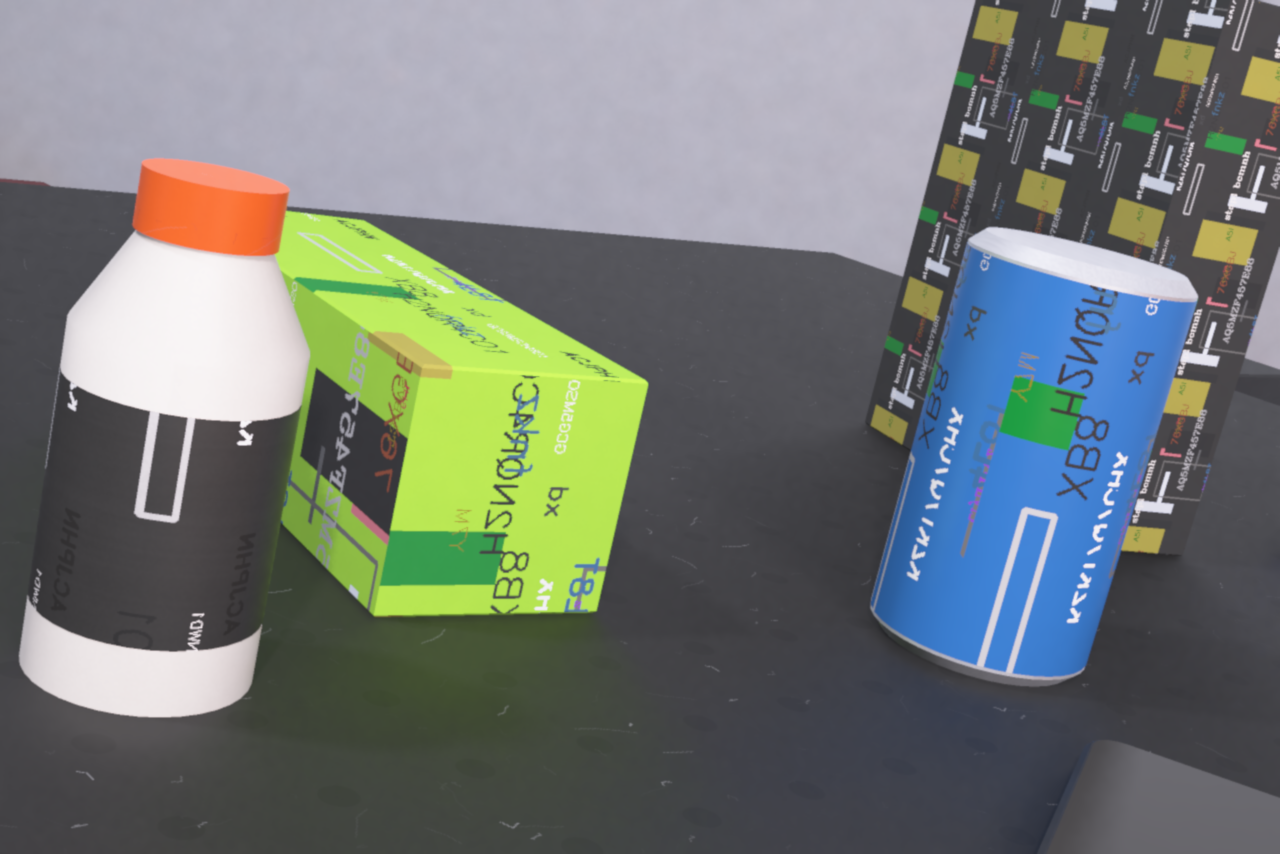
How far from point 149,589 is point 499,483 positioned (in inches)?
4.51

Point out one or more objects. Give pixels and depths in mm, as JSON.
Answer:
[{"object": "bottle", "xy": [169, 454], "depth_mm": 346}, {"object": "box", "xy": [447, 435], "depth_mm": 433}]

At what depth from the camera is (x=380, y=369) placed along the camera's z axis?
1.451ft

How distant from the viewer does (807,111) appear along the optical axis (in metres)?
3.345

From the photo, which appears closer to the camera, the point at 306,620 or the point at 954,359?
the point at 306,620

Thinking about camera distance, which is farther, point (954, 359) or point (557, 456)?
point (954, 359)

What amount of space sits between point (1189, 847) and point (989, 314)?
0.155m

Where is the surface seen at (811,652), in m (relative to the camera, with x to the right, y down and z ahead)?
(0.048, 0.063, 0.486)

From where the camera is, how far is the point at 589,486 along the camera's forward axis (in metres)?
0.462

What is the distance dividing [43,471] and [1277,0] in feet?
10.169

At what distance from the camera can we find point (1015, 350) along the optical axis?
18.65 inches

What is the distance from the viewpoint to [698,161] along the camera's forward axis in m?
3.398

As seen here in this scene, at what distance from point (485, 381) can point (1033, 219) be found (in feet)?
1.095

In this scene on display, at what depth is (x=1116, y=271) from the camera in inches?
18.35

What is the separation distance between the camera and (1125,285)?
46.4 cm

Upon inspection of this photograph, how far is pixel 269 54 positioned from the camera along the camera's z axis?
348.7cm

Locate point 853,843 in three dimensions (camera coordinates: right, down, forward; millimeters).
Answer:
(47, 91, 377)

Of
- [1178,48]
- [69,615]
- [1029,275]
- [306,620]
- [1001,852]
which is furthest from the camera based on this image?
[1178,48]
